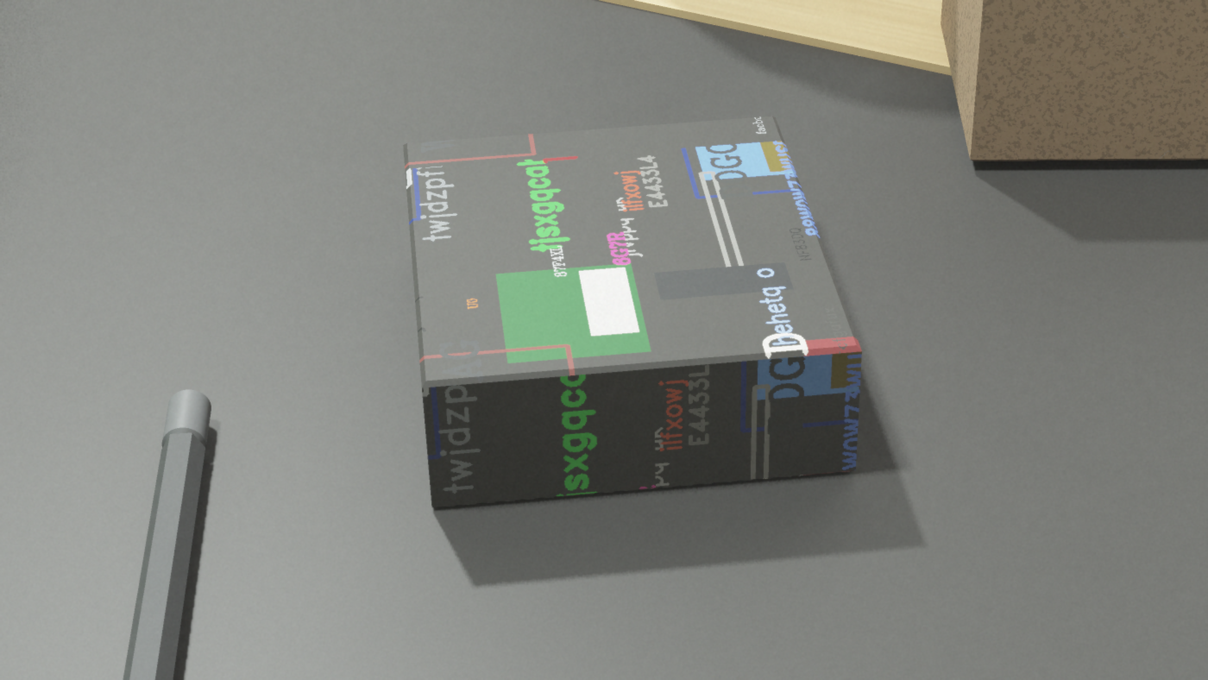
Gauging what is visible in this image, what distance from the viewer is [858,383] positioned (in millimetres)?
378

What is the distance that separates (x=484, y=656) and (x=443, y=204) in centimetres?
9.9

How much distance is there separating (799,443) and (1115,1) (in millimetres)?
131

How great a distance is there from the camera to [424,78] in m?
0.516

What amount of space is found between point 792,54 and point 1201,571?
196 millimetres

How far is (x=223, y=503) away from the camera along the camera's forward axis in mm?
386

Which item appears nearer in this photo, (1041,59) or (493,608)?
(493,608)

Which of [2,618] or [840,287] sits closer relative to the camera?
[2,618]

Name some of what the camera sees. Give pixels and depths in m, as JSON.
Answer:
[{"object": "box", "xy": [625, 313], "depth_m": 0.384}]

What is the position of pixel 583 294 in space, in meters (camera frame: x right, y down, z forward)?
(-0.004, -0.008, 0.389)

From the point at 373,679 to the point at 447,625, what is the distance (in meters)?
0.017

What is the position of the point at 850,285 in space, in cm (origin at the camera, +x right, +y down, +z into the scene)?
(4.9, -1.1, 43.9)

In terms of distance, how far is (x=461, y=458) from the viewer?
377 millimetres

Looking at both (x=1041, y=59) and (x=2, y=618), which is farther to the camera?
(x=1041, y=59)

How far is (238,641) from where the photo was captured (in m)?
0.356

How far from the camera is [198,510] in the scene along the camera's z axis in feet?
1.261

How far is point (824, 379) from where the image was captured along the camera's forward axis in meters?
0.376

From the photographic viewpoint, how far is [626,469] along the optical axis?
0.383 m
